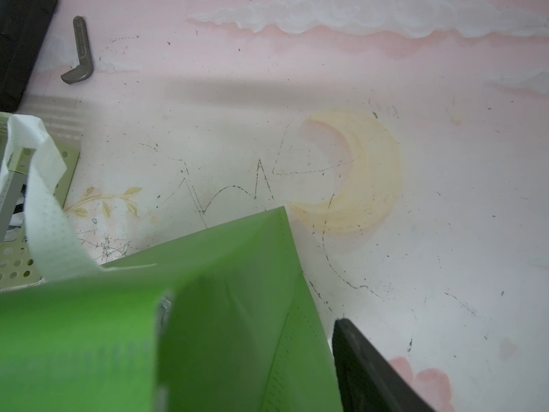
Estimate depth: the spot at pixel 481,320. Measure in m. -> The z-distance from the camera to the spot at pixel 481,320 is 0.254 metres.
I'm checking: the spot at pixel 503,256 further than 0.14 metres from the camera? -> Yes.
Work out how far the spot at pixel 439,178 is from the camera's viewpoint. Measure in m. -> The distance between the camera and the spot at pixel 439,178 comes out to 0.281 metres.
the depth at the spot at pixel 337,86? Measure in m. -> The depth at the spot at pixel 337,86 is 0.313 metres.
Which one is more distant from the lens: the spot at pixel 11,72 or the spot at pixel 377,358? -> Of the spot at pixel 11,72 and the spot at pixel 377,358, the more distant from the viewpoint is the spot at pixel 11,72.
Can you measure the spot at pixel 439,178 to the spot at pixel 337,86? Measure in m. -> The estimated distance from the spot at pixel 337,86 to the spot at pixel 439,178 is 0.164 metres.
Q: distance between the spot at pixel 104,212 and the spot at pixel 503,256? Measure in m. -> The distance from the spot at pixel 104,212 to the spot at pixel 503,256 is 0.496 metres.
